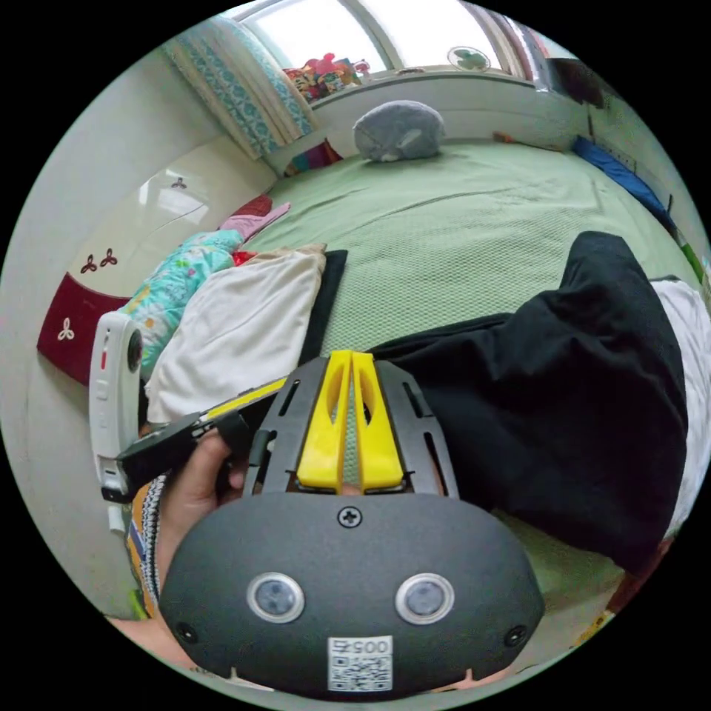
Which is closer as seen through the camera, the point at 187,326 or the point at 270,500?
the point at 270,500

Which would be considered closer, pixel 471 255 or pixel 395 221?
pixel 471 255

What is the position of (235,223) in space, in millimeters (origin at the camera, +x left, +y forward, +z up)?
(568, 765, 645)

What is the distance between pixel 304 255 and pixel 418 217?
0.282 meters

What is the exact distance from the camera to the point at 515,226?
0.287 meters

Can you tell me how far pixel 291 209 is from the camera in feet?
2.483

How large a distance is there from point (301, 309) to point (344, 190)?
0.679 meters

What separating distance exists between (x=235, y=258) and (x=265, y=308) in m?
0.550

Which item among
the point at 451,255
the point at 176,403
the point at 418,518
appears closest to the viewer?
the point at 418,518

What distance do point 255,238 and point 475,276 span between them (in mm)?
861

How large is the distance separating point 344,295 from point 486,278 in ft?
0.789

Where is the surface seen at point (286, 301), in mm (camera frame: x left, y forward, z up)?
(99, 287, 84)

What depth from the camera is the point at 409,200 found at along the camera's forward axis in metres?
0.447

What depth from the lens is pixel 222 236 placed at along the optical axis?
58.9cm

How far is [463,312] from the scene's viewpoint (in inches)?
10.41

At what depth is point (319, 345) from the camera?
0.325 meters

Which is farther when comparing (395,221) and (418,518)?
(395,221)

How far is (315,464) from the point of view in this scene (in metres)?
0.063

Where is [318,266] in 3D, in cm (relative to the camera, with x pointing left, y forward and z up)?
(5.9, 31.0, 14.7)

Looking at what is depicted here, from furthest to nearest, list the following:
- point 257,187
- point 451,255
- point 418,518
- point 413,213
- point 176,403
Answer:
point 257,187 > point 413,213 > point 451,255 > point 176,403 > point 418,518

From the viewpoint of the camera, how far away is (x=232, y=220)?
0.768 m

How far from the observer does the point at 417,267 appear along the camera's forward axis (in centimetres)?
32.6

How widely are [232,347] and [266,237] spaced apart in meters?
0.666
